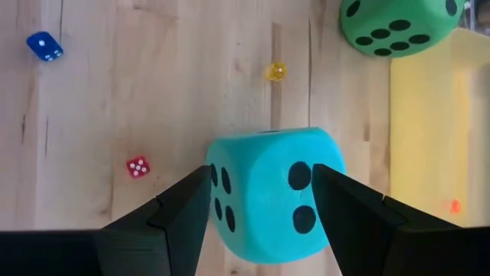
- Determine whether the teal die at pixel 261,162 or the tiny blue die at pixel 43,44 is closer to the gripper's fingertip.
- the teal die
- What's the approach distance from the fingertips to the tiny orange cube at pixel 276,71? In millimetres, please.
- around 141 millimetres
- What's the horizontal offset of the tiny orange cube at pixel 276,71 from the tool tip in this view? In millimetres, please.
- 19 millimetres to the right
- Need the vertical delta between the gripper's pointing axis and the tiny orange cube at pixel 276,71 in gripper coordinates. In millimetres, please.
- 32 millimetres up
